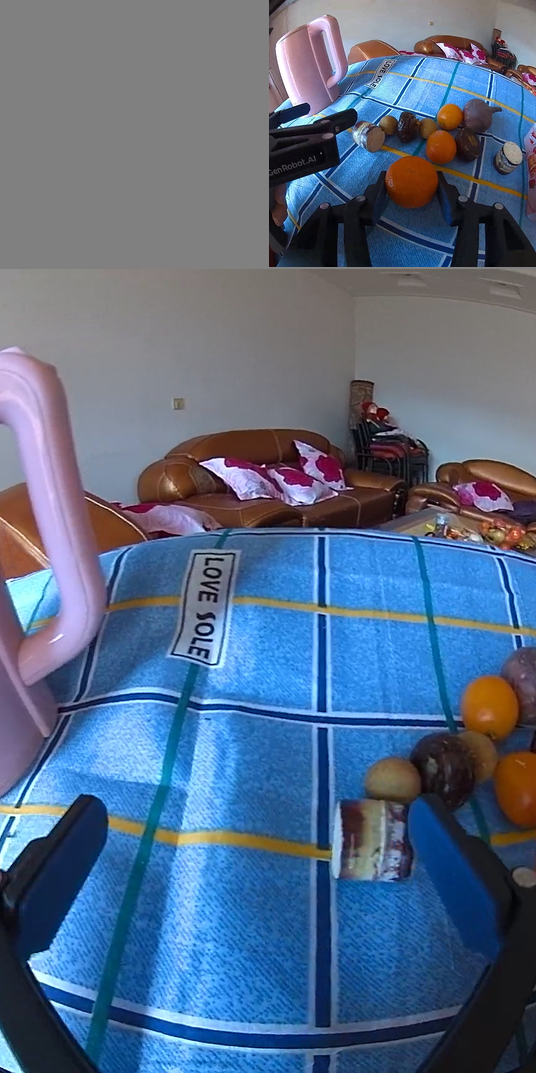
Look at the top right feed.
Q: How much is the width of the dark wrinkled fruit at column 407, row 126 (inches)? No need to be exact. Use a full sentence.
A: The width across the dark wrinkled fruit at column 407, row 126 works out to 1 inch.
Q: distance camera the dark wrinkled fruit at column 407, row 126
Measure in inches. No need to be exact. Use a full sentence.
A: From the lens, the dark wrinkled fruit at column 407, row 126 is about 6 inches away.
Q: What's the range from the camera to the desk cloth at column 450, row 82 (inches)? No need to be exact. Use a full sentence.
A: The picture puts the desk cloth at column 450, row 82 at a depth of 8 inches.
